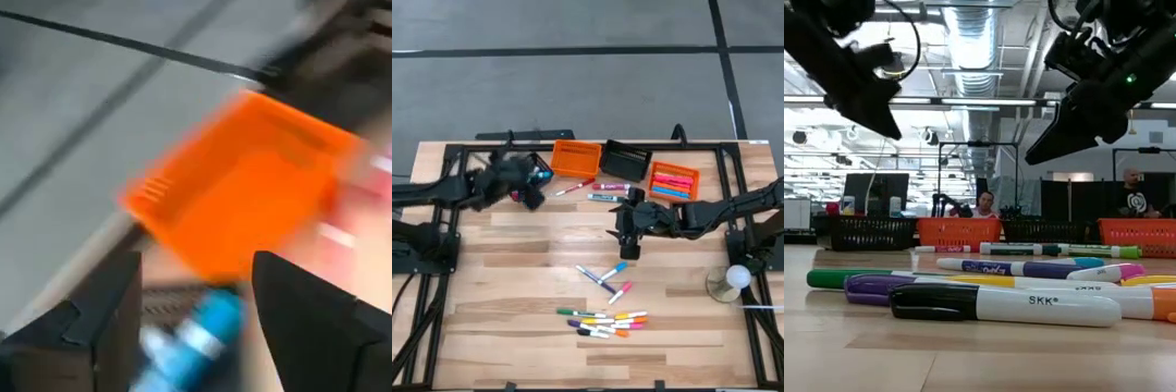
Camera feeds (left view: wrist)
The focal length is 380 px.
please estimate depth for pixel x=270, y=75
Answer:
approx. 384 millimetres
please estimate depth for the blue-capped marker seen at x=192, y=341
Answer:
approx. 239 millimetres
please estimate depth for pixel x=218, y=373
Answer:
approx. 239 millimetres
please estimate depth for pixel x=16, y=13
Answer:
approx. 3280 millimetres
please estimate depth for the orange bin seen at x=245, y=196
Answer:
approx. 344 millimetres
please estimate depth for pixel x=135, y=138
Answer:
approx. 1790 millimetres
